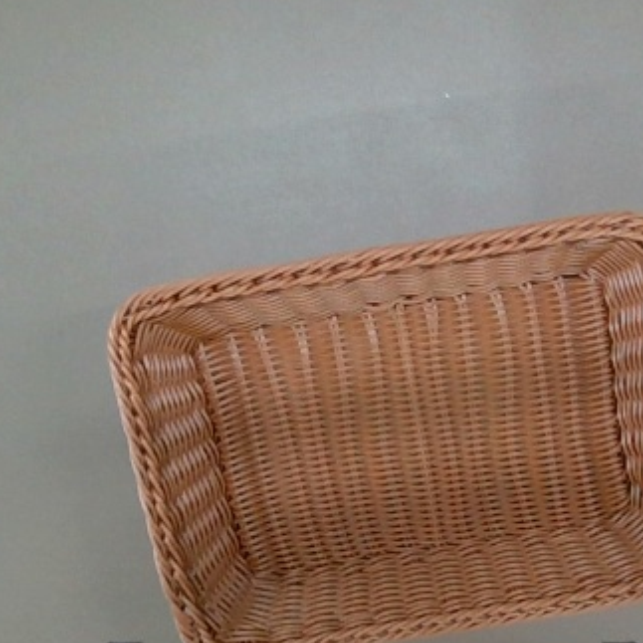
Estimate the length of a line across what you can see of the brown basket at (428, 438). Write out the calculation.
True span ≈ 22.7 cm
Edges: (384, 247), (447, 630)
Apparent span = √((447 − 384)² + (630 − 247)²) = 388 px
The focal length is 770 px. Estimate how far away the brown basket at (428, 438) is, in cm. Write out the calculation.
Depth = focal length × true span / apparent span = 770 × 22.7 / 388 = 45.0 cm
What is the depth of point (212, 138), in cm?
46.4
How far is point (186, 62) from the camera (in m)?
0.456
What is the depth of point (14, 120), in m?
0.459
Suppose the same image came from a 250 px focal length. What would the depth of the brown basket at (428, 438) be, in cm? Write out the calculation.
Depth = focal length × true span / apparent span = 250 × 22.7 / 388 = 14.6 cm
